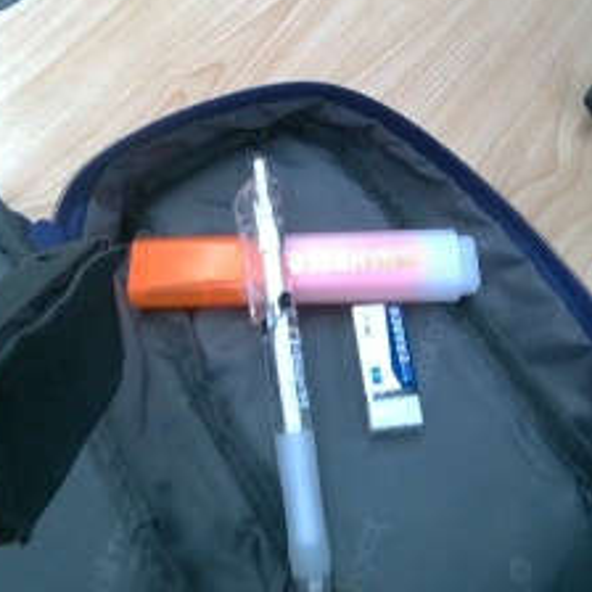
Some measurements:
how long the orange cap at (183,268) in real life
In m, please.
0.040 m.
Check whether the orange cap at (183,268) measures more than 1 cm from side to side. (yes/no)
Yes.
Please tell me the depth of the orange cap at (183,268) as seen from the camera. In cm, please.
19.5 cm.
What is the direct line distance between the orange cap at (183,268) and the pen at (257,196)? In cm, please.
3.5 cm.
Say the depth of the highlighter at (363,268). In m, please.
0.196 m.
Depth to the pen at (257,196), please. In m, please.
0.195 m.
